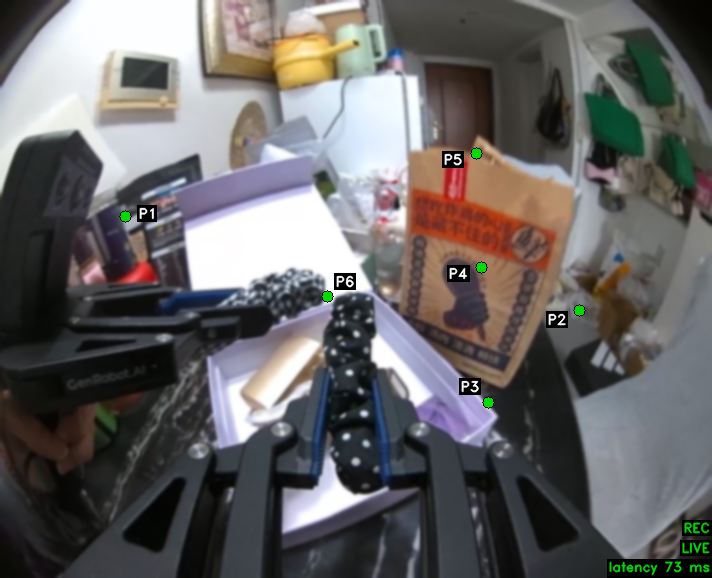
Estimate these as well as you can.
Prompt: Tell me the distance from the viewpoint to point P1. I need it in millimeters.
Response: It's 326 mm away.

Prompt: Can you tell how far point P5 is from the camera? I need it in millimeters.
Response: 216 mm, roughly.

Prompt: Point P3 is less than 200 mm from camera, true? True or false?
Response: False.

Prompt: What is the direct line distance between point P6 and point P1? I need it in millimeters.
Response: Roughly 374 mm in a straight line.

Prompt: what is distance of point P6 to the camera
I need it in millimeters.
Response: Approximately 336 mm.

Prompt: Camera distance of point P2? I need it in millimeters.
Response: 1294 mm or so.

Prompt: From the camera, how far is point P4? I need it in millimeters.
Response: Depth: 230 mm.

